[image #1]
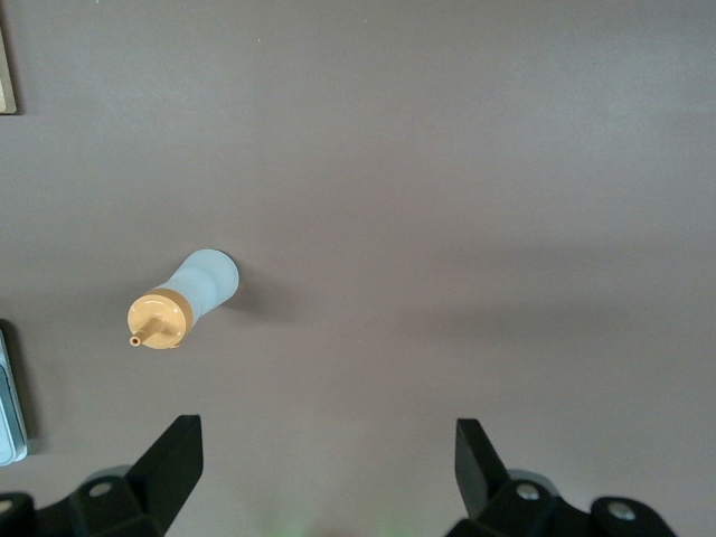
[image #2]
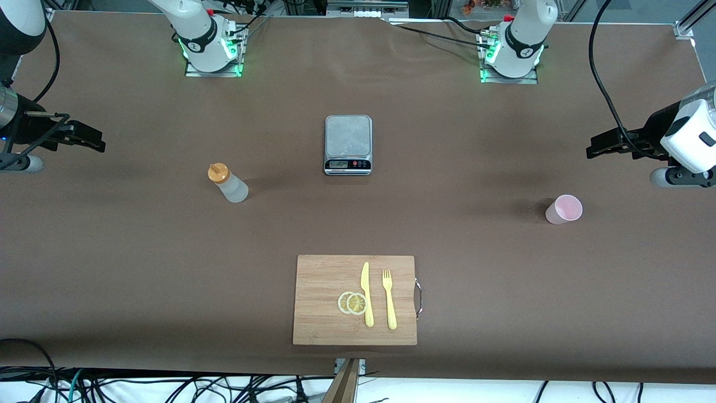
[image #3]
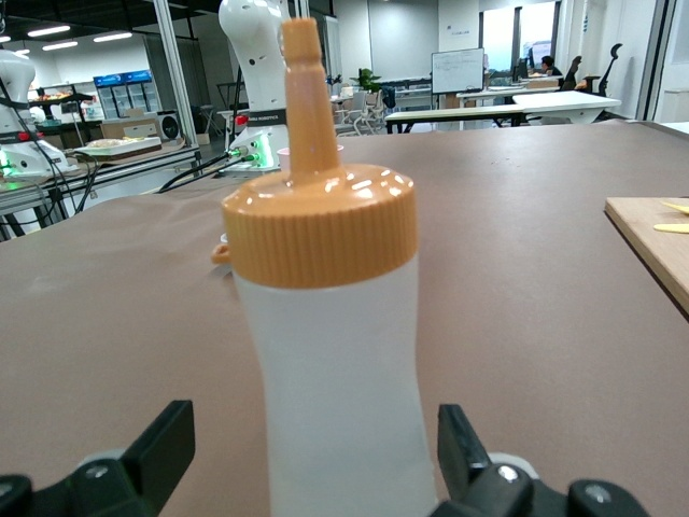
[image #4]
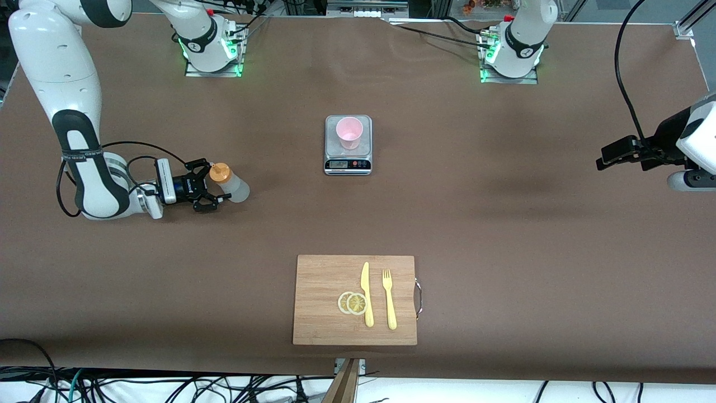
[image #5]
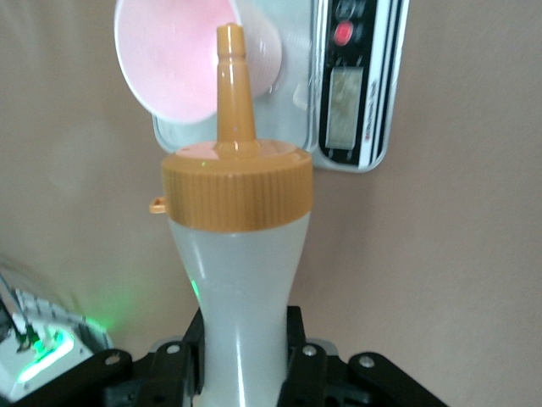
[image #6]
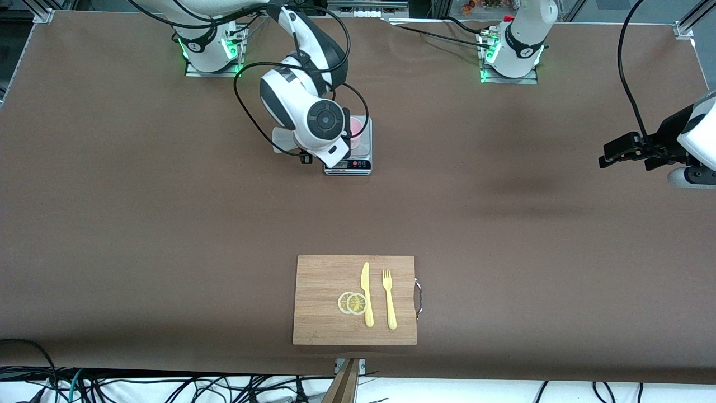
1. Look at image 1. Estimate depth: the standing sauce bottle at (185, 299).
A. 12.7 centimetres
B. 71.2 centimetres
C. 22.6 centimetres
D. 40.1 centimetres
D
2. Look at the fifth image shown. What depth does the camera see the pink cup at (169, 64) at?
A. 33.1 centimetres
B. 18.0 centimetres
B
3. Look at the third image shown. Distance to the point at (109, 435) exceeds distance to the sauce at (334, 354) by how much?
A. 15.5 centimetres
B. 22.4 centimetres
A
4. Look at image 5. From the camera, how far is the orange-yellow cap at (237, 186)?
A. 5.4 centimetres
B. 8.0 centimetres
B
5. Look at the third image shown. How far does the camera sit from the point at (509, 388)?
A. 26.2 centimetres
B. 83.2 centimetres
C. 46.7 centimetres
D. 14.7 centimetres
A
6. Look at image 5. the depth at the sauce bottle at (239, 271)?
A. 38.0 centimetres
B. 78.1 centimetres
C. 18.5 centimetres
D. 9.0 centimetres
D
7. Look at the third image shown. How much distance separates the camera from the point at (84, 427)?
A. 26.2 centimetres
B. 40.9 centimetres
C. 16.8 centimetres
A
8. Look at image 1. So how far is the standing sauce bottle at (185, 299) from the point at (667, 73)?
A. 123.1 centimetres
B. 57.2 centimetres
B
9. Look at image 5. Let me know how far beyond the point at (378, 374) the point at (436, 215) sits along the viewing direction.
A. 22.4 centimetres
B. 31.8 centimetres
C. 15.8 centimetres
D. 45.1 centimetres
C
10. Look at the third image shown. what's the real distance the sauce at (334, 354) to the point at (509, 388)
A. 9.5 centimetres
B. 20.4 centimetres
B
